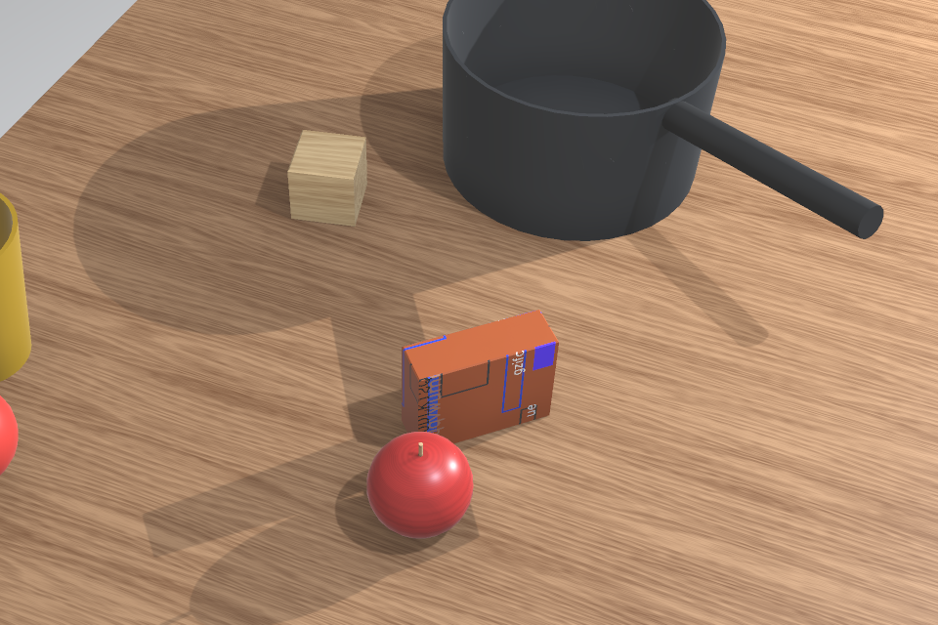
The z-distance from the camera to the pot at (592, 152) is 887mm.
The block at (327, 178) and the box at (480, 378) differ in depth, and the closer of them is the box.
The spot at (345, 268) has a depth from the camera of 921mm.
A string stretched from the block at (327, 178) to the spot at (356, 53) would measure 212mm.
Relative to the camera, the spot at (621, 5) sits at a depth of 1021mm.
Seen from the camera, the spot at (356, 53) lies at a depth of 1093mm.
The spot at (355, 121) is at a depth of 1032mm.
